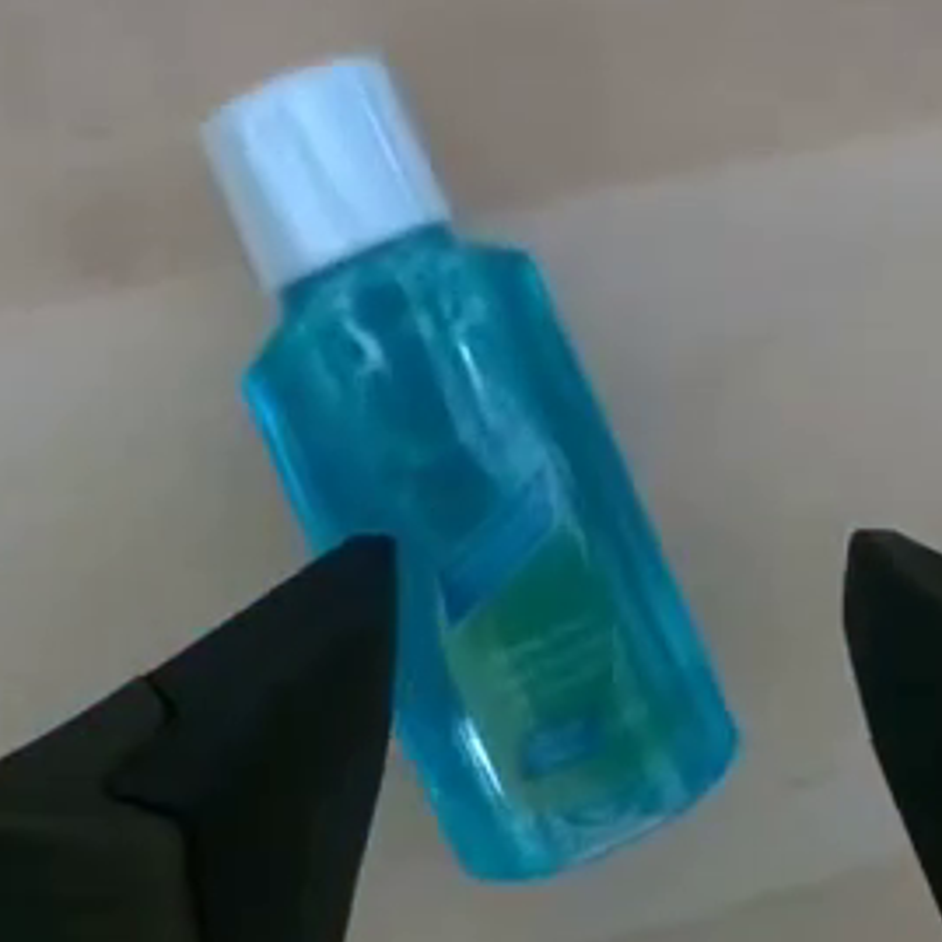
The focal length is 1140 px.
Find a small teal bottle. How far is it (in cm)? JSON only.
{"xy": [474, 534], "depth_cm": 12.4}
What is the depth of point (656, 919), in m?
0.150
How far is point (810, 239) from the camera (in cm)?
15.1
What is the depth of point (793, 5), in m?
0.150
